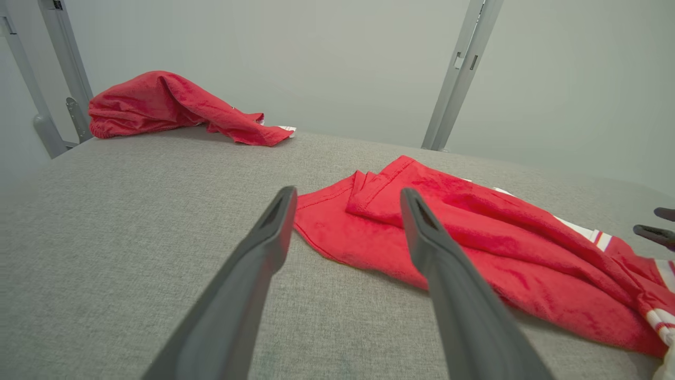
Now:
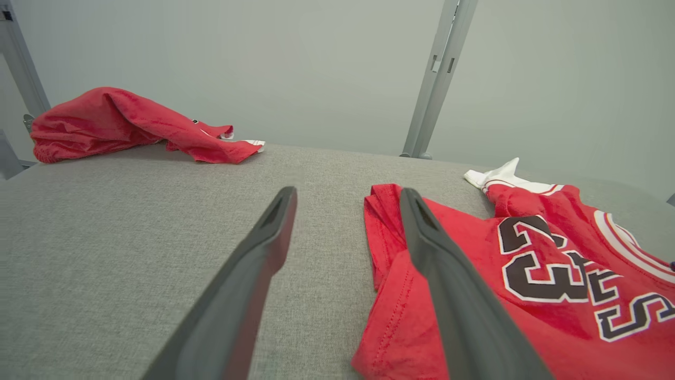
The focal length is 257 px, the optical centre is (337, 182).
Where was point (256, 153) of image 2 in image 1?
[288, 138]
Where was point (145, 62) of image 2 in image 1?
[181, 51]
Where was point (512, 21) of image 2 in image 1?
[537, 20]
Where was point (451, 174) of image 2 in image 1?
[469, 166]
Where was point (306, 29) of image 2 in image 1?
[334, 23]
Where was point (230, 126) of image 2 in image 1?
[261, 114]
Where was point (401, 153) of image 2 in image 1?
[421, 145]
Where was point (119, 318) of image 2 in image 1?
[182, 265]
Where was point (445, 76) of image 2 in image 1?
[467, 72]
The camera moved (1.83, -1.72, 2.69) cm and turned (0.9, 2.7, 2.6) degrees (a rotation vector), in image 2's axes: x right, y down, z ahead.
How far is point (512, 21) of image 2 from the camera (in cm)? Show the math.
In image 1: (537, 20)
Lens distortion: too large to triangulate
Depth ≈ 57.7 cm
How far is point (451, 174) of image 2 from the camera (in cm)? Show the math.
In image 1: (469, 166)
Lens distortion: small
With the camera's turn undone = (469, 166) rotated by (-0.9, -2.7, -2.6) degrees = (453, 165)
Disparity in y = 165 - 174 = -9 px, too small to triangulate
Depth ≈ 39.4 cm
